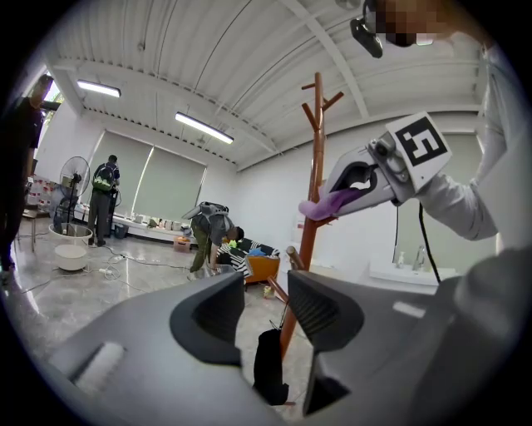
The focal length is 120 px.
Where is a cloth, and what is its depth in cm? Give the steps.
Pixel: (330, 203)
Edge pixels: (329, 193), (336, 214)
Apparent size = sqrt((336 - 329)**2 + (214 - 193)**2) = 22 px
True size ~ 3.3 cm
Distance = focal length * true size / apparent size = 120 * 3.3 / 22 = 18.0 cm
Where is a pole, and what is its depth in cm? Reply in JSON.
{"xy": [316, 150], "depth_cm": 31.7}
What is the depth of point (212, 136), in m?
2.580
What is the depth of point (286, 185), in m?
2.350
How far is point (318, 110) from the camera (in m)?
0.335
